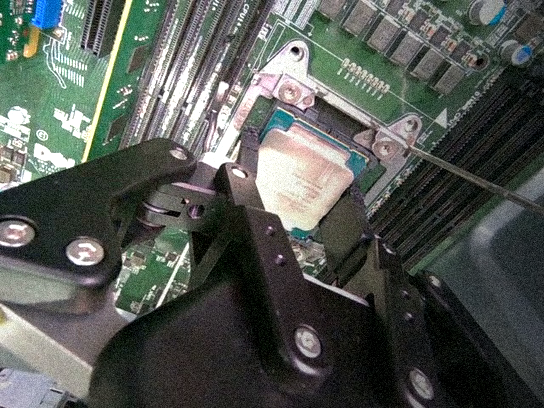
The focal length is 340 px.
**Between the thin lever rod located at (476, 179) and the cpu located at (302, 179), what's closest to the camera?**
the thin lever rod

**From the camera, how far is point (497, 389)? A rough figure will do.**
approx. 8 cm

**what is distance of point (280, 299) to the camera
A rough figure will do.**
approx. 7 cm

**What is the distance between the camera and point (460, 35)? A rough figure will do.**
approx. 12 cm

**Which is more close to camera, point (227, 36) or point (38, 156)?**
point (227, 36)

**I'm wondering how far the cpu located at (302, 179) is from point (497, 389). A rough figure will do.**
approx. 9 cm

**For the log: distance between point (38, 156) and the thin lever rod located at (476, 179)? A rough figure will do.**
approx. 18 cm

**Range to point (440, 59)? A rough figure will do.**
approx. 12 cm

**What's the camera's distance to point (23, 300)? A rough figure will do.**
approx. 6 cm

